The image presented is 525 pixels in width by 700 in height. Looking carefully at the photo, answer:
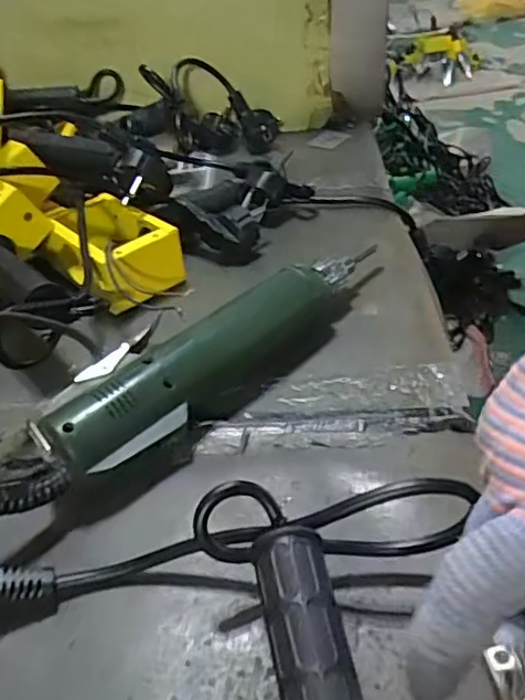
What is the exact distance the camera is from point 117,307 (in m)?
0.414

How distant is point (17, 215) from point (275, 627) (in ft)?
1.038

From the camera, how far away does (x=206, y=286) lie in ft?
1.466

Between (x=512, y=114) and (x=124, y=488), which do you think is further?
(x=512, y=114)

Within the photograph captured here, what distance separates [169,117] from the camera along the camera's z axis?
0.540 meters

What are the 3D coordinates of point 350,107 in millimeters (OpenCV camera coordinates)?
(92, -253, 635)

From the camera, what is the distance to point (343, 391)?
13.73 inches

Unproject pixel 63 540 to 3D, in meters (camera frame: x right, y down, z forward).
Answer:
(-0.092, 0.088, 0.289)

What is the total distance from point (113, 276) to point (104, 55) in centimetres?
31.9

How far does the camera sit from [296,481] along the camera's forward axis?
0.307 m

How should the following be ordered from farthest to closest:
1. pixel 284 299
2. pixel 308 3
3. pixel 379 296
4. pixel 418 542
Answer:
1. pixel 308 3
2. pixel 379 296
3. pixel 284 299
4. pixel 418 542

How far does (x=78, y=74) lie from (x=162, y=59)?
0.090 meters

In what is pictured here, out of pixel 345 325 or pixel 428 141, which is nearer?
pixel 345 325

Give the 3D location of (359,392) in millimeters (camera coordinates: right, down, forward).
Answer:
(53, 23, 347)

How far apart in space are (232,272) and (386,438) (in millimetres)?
185

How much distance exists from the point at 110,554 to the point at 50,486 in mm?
42

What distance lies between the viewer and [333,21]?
57.7 cm

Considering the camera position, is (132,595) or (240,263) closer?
(132,595)

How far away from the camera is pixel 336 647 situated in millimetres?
208

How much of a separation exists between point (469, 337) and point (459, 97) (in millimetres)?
1631

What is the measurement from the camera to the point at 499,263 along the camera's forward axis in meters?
1.627

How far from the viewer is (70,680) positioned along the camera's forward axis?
24.4 cm

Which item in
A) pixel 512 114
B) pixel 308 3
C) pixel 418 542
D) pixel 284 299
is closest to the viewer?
pixel 418 542
